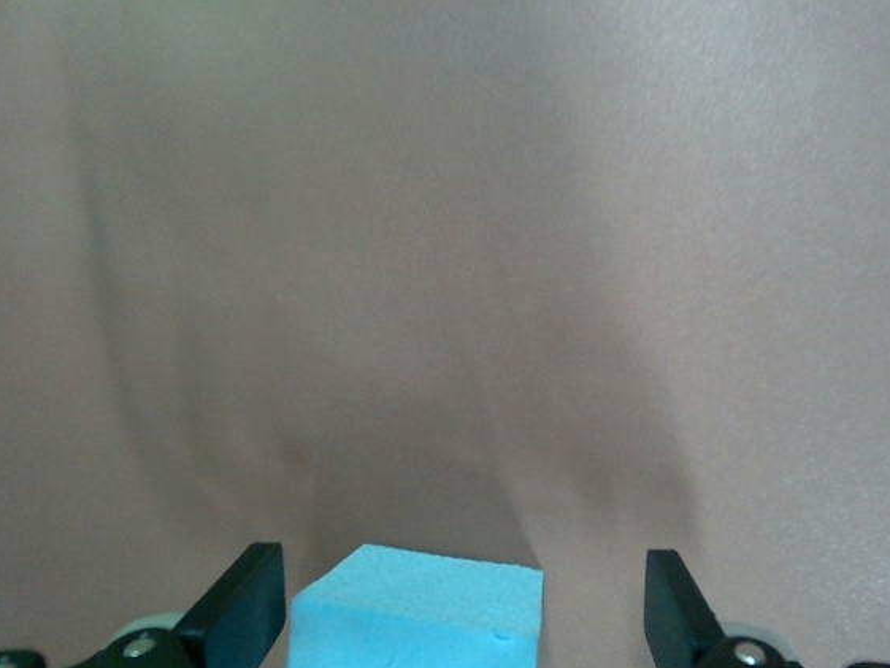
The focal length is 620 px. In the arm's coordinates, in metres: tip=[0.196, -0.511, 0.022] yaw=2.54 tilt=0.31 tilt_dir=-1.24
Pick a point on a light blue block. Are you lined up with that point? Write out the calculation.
Light blue block: at (419, 635)
Where the gripper would land: (466, 580)
Gap right in the image: about -0.002 m
Gap up in the image: about -0.005 m
Image right, in the arm's axes = (cos(yaw), sin(yaw)) = (cos(2.54), sin(2.54)) = (-0.824, 0.566)
Image up, in the arm's axes = (-sin(yaw), cos(yaw)) = (-0.566, -0.824)
Move = gap right * image right + gap up * image up = -0.002 * (-0.824, 0.566) + (-0.005) * (-0.566, -0.824) = (0.004, 0.003) m
Goal = tip + move = (0.196, -0.511) + (0.004, 0.003) = (0.200, -0.508) m
Distance to move = sqrt(0.004^2 + 0.003^2) = 0.005 m
Lined up (within 0.02 m)? 0.005 < 0.02, so yes
